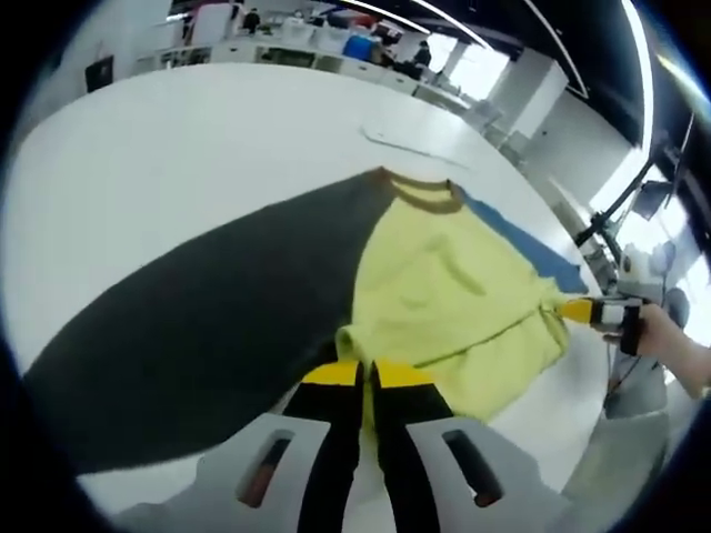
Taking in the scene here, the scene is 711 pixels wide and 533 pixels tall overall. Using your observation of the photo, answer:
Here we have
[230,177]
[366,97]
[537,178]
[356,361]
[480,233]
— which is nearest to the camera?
[356,361]

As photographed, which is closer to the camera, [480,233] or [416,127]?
[480,233]

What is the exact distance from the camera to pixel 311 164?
0.243 meters

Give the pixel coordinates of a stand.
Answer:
(603,218)

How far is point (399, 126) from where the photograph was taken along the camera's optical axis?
1.467 ft

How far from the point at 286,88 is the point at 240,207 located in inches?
16.57

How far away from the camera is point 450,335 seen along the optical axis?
0.149 metres

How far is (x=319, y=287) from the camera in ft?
0.513

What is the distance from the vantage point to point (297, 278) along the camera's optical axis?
0.154 metres

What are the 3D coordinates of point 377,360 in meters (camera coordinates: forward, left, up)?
(0.108, -0.006, -0.049)

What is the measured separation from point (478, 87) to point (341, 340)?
20.851 ft

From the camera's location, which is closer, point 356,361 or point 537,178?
point 356,361

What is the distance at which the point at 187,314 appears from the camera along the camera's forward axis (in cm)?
10.9

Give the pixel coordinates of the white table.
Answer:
(167, 156)

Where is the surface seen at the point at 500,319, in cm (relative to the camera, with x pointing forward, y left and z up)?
(17.8, -11.9, -5.2)

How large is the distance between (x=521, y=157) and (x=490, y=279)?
3.644 meters

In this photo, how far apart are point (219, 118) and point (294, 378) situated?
0.349 m

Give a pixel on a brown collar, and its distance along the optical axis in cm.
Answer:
[420,191], 28.4 cm

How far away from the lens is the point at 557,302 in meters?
0.229

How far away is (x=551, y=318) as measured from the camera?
21.5 centimetres
